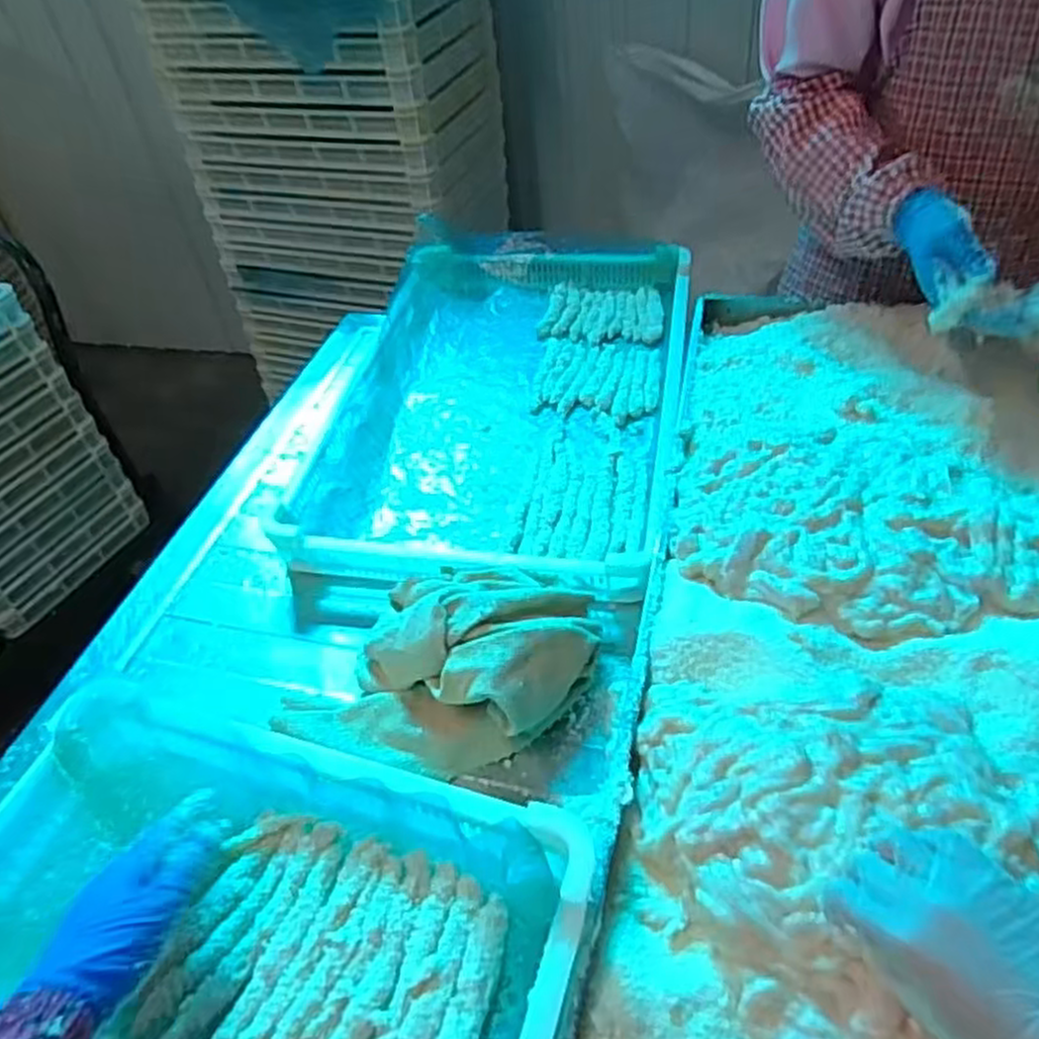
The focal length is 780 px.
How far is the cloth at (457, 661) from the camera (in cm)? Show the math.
Opposite edges: (282, 711), (567, 711)
True span ≈ 23.8 cm
Span in the image = 567 - 282 = 285 px
Distance from the camera = focal length × true span / span in the image = 780 × 23.8 / 285 = 65.1 cm
